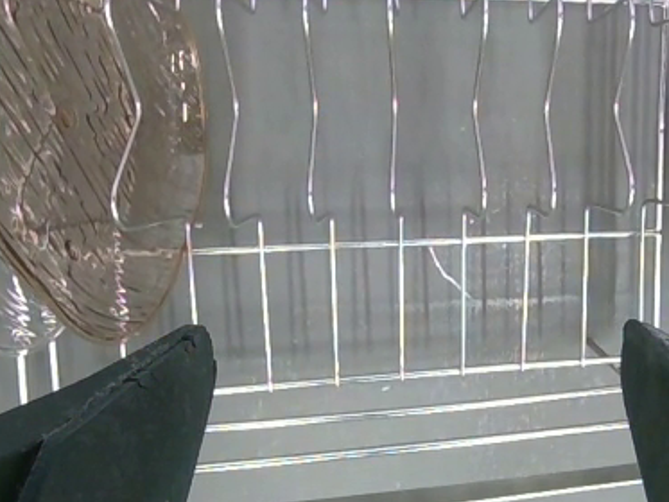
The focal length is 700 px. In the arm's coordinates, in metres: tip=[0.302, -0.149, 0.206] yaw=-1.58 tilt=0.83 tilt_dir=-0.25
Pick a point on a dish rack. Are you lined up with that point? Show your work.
Dish rack: pixel (481, 34)
Spot straight below the gripper: (320, 262)
Error right in the image ≈ 0.078 m
Error up in the image ≈ 0.107 m
Image right, in the arm's axes = (cos(yaw), sin(yaw)) = (cos(-1.58), sin(-1.58)) = (-0.009, -1.000)
Image up, in the arm's axes = (-sin(yaw), cos(yaw)) = (1.000, -0.009)
Move = error right * image right + error up * image up = 0.078 * (-0.009, -1.000) + 0.107 * (1.000, -0.009) = (0.106, -0.079) m
New position = tip + move = (0.302, -0.149) + (0.106, -0.079) = (0.408, -0.228) m
Distance to move = sqrt(0.106^2 + (-0.079)^2) = 0.132 m
Lined up (within 0.02 m)? 0.132 >= 0.02, so no
